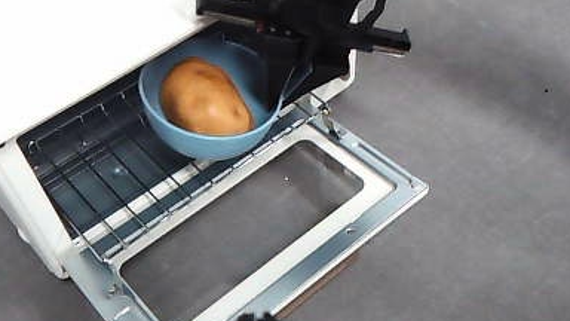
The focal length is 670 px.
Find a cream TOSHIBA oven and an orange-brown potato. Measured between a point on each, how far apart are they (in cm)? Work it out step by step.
Cream TOSHIBA oven: pixel (25, 51), depth ≈ 50.5 cm
Orange-brown potato: pixel (201, 98), depth ≈ 54.9 cm
Offset across the image ≈ 13.0 cm
Depth offset = 54.9 − 50.5 = 4.4 cm
Distance = √(offset across the image² + depth offset²) = √(13.0² + 4.4²) = 13.7 cm
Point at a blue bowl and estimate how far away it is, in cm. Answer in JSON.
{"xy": [239, 61], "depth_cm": 58.9}
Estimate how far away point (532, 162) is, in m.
0.66
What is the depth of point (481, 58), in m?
0.75
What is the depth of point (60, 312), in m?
0.60
